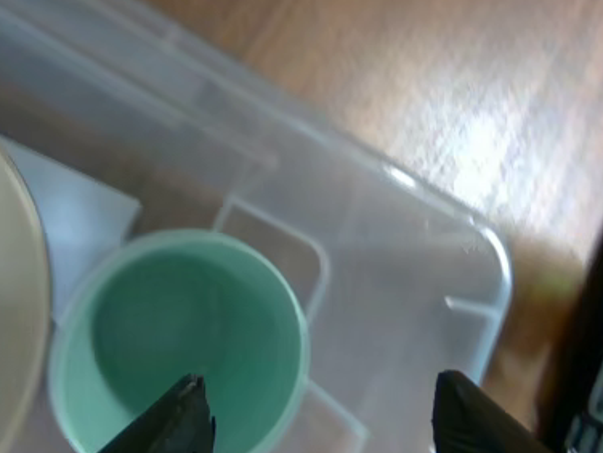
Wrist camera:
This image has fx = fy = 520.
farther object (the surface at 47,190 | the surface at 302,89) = the surface at 302,89
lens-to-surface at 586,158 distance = 40 centimetres
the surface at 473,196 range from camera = 36 centimetres
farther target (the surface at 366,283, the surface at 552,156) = the surface at 552,156
